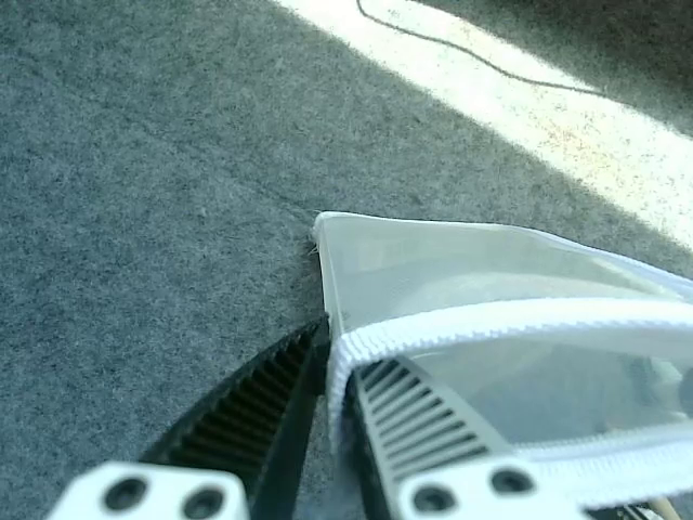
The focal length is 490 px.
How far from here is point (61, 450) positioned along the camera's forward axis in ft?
0.938

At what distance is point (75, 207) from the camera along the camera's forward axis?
308 mm

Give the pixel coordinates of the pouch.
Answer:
[487,276]

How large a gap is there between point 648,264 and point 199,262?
0.937 feet

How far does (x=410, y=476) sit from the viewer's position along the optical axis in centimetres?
8.2

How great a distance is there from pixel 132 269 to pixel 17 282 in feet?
0.227

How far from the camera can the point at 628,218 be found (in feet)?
1.049

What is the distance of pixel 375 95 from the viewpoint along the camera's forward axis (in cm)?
32.7

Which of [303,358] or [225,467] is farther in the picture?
[303,358]

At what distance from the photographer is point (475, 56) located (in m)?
0.334

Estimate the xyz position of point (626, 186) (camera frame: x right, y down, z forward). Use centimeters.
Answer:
(18.4, -4.8, 32.3)

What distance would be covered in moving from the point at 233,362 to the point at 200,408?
207 millimetres

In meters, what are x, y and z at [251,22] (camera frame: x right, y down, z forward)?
(-0.064, -0.160, 0.332)

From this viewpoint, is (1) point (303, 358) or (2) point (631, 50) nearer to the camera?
(1) point (303, 358)

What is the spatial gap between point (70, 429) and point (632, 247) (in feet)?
1.193

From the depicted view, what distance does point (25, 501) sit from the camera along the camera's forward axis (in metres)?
0.281

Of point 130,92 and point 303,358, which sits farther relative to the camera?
point 130,92

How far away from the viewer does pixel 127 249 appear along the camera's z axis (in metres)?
0.305
